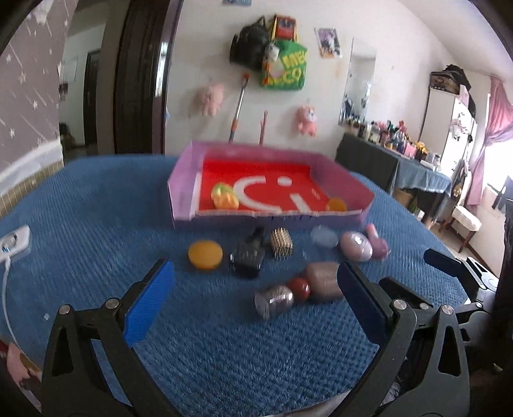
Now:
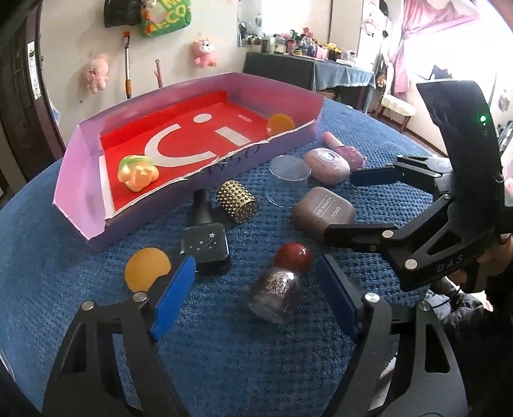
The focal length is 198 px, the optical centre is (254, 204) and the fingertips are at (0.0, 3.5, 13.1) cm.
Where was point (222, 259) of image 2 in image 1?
[254, 268]
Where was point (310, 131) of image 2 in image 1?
[356, 219]
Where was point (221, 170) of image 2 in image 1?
[280, 221]
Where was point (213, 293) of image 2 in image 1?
[237, 285]
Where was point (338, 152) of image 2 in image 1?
[369, 240]
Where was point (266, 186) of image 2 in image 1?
[305, 244]
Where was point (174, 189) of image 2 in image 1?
[244, 219]
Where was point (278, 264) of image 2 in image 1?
[286, 285]
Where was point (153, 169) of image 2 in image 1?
[236, 201]
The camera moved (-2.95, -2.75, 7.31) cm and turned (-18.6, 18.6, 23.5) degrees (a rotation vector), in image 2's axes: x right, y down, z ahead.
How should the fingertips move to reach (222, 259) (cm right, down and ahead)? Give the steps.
Match in image 1: (254, 268)
Lens distortion: small
Without the rotation = (254, 268) rotated by (18.6, -18.6, -23.5) degrees = (203, 212)
Disparity in y = 212 − 259 = -47 px
Pixels from centre = 212 − 204 = 8 px
Depth = (focal length × move down − pixels from centre × move ahead) ÷ disparity = (198 × (-2.75) − 8 × 7.31) ÷ (-47) = (-544.5 − 58.48) ÷ (-47) = -602.98 ÷ (-47) = 12.8 cm
Right of the camera = (x − centre x) × depth ÷ focal length = (222 − 254) × 12.8 ÷ 198 = -2.1 cm
Down from the camera = (y − centre y) × depth ÷ focal length = (259 − 204) × 12.8 ÷ 198 = 3.6 cm
Offset = (right, down, depth) − fingertips = (-2.1, 3.6, 12.8) − (0.0, 3.5, 13.1) = (-2.1, 0.1, -0.3) cm
If I closed now, would that point be between the fingertips? maybe
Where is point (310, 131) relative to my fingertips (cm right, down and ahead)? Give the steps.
Match in image 1: (356, 219)
Lens distortion: too large to triangulate
Estimated depth ≈ 24.1 cm
Right of the camera ≈ 7.3 cm
Down from the camera ≈ -9.6 cm
Offset = (right, down, depth) − fingertips = (7.3, -9.6, 24.1) − (0.0, 3.5, 13.1) = (7.3, -13.1, 11.0) cm
If I closed now, would that point be between the fingertips? no
